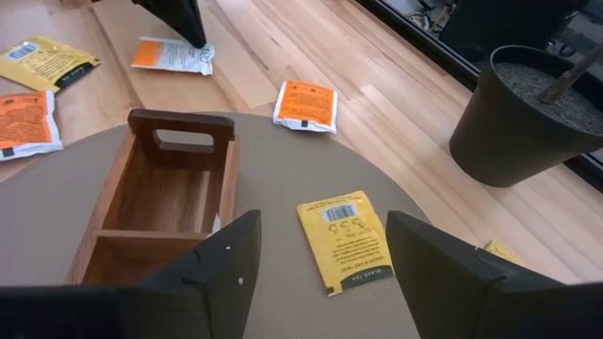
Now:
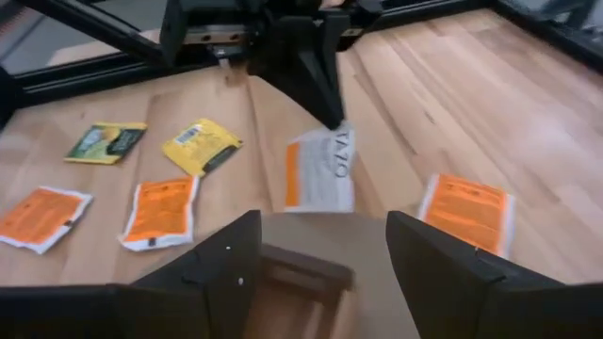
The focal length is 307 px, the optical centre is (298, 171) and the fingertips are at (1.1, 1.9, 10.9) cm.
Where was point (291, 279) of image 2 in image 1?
[177, 145]
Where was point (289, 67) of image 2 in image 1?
out of view
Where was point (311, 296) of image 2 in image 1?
[199, 165]
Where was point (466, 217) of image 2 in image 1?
[308, 105]
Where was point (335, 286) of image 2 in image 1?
[223, 138]
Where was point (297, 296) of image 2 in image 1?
[185, 170]
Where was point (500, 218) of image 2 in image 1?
[331, 105]
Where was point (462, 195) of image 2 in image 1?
[304, 92]
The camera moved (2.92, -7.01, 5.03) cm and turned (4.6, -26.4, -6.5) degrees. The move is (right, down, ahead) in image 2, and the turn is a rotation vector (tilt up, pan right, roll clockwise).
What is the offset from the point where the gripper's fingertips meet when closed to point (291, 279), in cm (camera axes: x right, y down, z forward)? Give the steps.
Match in image 1: (177, 145)
Lens distortion: small
With the camera's turn undone = (177, 145) rotated by (-4.6, 26.4, 6.5) degrees = (326, 166)
Parallax in y = 166 - 279 = -113 px
Pixels from centre = 166 - 171 = -5 px
Depth = (focal length * move down - pixels from centre * move ahead) / parallax = (307 * (-7.01) - (-5) * 5.03) / (-113) = (-2152.07 - (-25.15)) / (-113) = -2126.92 / (-113) = 18.8 cm
Right of the camera = (x - centre x) * depth / focal length = (291 - 298) * 18.8 / 307 = -0.4 cm
Down from the camera = (y - centre y) * depth / focal length = (279 - 171) * 18.8 / 307 = 6.6 cm
From the fingertips = (right, down, depth) - fingertips = (-0.4, 6.6, 18.8) - (1.1, 1.9, 10.9) = (-1.5, 4.7, 7.9) cm
Would the fingertips close on that exact spot? no
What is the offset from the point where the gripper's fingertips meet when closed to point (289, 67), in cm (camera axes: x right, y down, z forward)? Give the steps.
Match in image 1: out of view, so can't triangulate
Depth ~ 22.4 cm
Right of the camera = (x - centre x) * depth / focal length = (289 - 298) * 22.4 / 307 = -0.7 cm
Down from the camera = (y - centre y) * depth / focal length = (67 - 171) * 22.4 / 307 = -7.6 cm
From the fingertips = (right, down, depth) - fingertips = (-0.7, -7.6, 22.4) - (1.1, 1.9, 10.9) = (-1.8, -9.5, 11.5) cm
Would the fingertips close on that exact spot? no
